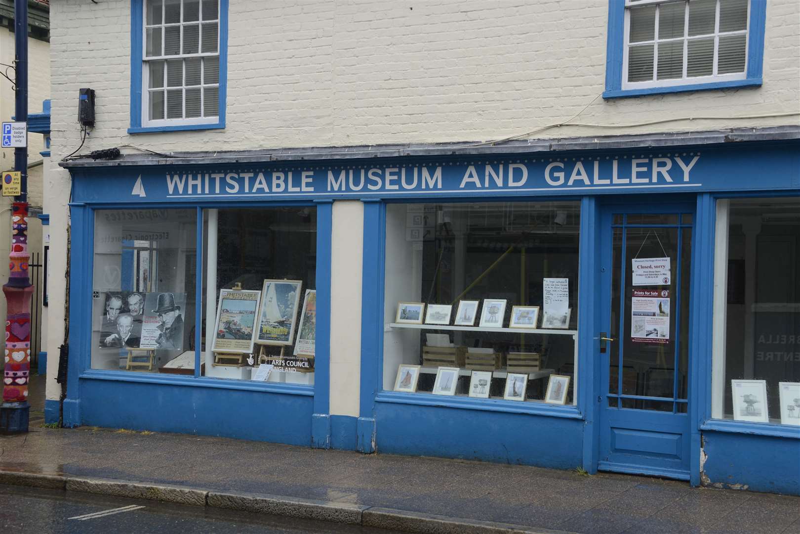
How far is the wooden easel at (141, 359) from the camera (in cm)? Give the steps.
Edges: (126, 359), (154, 359)
Actual span: about 36.1 cm
Span in the image = 154 - 126 = 28 px
Focal length: about 840 px
Depth = focal length * actual span / span in the image = 840 * 36.1 / 28 = 1083.0 cm
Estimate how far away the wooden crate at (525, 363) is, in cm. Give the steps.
Edges: (506, 362), (540, 363)
Actual span: about 36.8 cm
Span in the image = sqrt((540 - 506)^2 + (363 - 362)^2) = 34 px
Depth = focal length * actual span / span in the image = 840 * 36.8 / 34 = 909.2 cm
